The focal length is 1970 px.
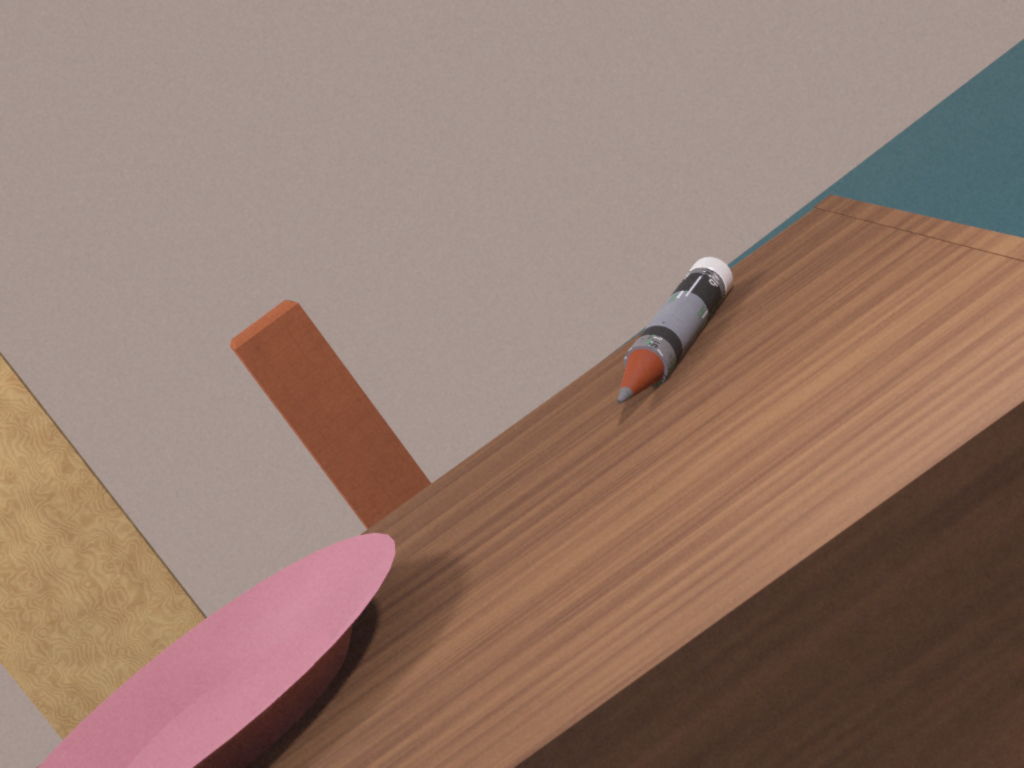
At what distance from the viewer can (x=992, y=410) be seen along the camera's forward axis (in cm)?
42.1

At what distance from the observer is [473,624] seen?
517 millimetres

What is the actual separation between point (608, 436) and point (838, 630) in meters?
0.185

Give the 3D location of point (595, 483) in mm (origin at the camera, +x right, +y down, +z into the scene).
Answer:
(24, 28, 560)

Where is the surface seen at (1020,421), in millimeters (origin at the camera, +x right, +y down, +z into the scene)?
(107, 8, 415)

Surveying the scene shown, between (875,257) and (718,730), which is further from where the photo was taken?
(875,257)

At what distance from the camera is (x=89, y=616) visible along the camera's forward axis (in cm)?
236.2

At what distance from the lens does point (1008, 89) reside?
4850 millimetres

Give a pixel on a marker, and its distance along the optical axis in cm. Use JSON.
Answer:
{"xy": [675, 327], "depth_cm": 61.6}

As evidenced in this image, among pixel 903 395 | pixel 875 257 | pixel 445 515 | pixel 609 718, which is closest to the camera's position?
pixel 609 718

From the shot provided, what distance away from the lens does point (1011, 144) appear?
4.390 metres

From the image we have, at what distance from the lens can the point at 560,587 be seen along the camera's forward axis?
0.498m

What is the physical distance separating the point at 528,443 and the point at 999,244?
0.188 metres

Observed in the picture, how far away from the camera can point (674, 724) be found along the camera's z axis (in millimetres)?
417

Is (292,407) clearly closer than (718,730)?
No

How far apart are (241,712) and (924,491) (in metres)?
0.234

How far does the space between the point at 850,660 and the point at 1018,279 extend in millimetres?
119

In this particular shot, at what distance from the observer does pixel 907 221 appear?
593mm
